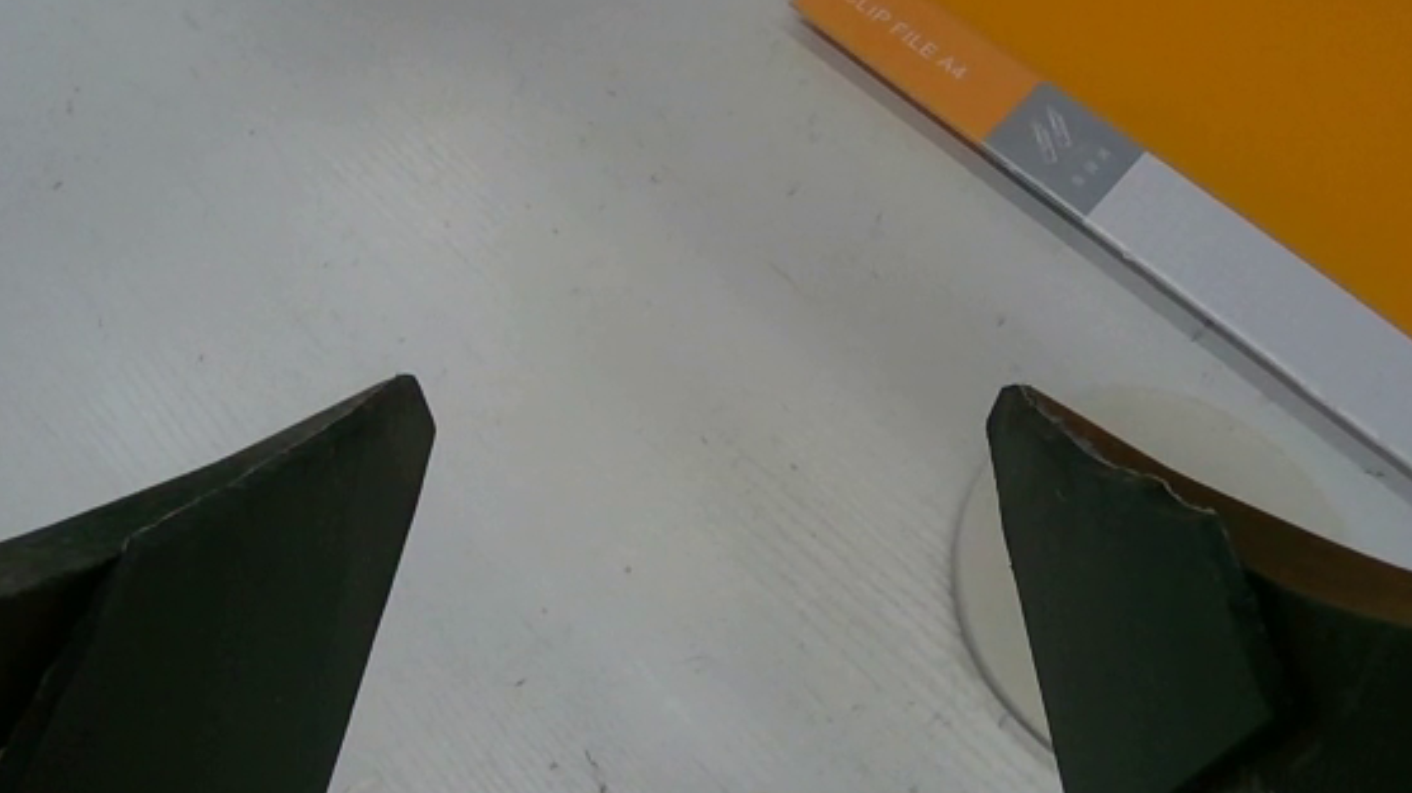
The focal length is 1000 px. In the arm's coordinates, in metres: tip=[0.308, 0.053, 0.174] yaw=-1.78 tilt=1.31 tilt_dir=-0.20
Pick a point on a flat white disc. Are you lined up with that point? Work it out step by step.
Flat white disc: at (1205, 449)
Spot straight below the gripper: (742, 574)
Error right in the picture ≈ 0.141 m
Error up in the picture ≈ 0.036 m
Picture right, in the arm's axes = (cos(yaw), sin(yaw)) = (cos(-1.78), sin(-1.78)) = (-0.208, -0.978)
Picture up, in the arm's axes = (-sin(yaw), cos(yaw)) = (0.978, -0.208)
Move = error right × picture right + error up × picture up = 0.141 × (-0.208, -0.978) + 0.036 × (0.978, -0.208) = (0.006, -0.145) m
Target = tip + move = (0.308, 0.053) + (0.006, -0.145) = (0.314, -0.092) m
Length of the move = √(0.006² + (-0.145)²) = 0.145 m
Lined up (within 0.02 m)? 0.145 ≥ 0.02, so no
